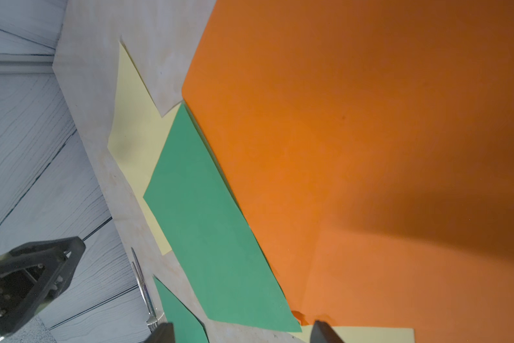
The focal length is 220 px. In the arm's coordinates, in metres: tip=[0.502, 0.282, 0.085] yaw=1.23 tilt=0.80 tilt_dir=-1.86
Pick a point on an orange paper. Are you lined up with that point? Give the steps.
Orange paper: pixel (377, 111)
Going straight down, the gripper lands at: (321, 251)
Offset right in the picture ≈ 0.011 m
Offset up in the picture ≈ 0.077 m
Picture right, in the arm's axes = (cos(yaw), sin(yaw)) = (cos(1.23), sin(1.23)) = (0.334, 0.942)
Picture up, in the arm's axes = (-sin(yaw), cos(yaw)) = (-0.942, 0.334)
Move = offset right × picture right + offset up × picture up = 0.011 × (0.334, 0.942) + 0.077 × (-0.942, 0.334) = (-0.069, 0.036) m
New position = tip + move = (0.502, 0.282) + (-0.069, 0.036) = (0.433, 0.318) m
Length of the move = √((-0.069)² + 0.036²) = 0.078 m
Lined up (within 0.02 m)? 0.078 ≥ 0.02, so no
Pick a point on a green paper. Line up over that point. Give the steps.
Green paper: pixel (201, 221)
Going straight down, the gripper lands at: (321, 251)
Offset right in the picture ≈ -0.130 m
Offset up in the picture ≈ -0.040 m, ignoring height (the point only appears above the landing spot because of the viewpoint)
Picture right, in the arm's axes = (cos(yaw), sin(yaw)) = (cos(1.23), sin(1.23)) = (0.334, 0.942)
Picture up, in the arm's axes = (-sin(yaw), cos(yaw)) = (-0.942, 0.334)
Move = offset right × picture right + offset up × picture up = -0.130 × (0.334, 0.942) + (-0.040) × (-0.942, 0.334) = (-0.006, -0.136) m
New position = tip + move = (0.502, 0.282) + (-0.006, -0.136) = (0.496, 0.146) m
Length of the move = √((-0.006)² + (-0.136)²) = 0.136 m
Already lined up (within 0.02 m)? 0.136 ≥ 0.02, so no
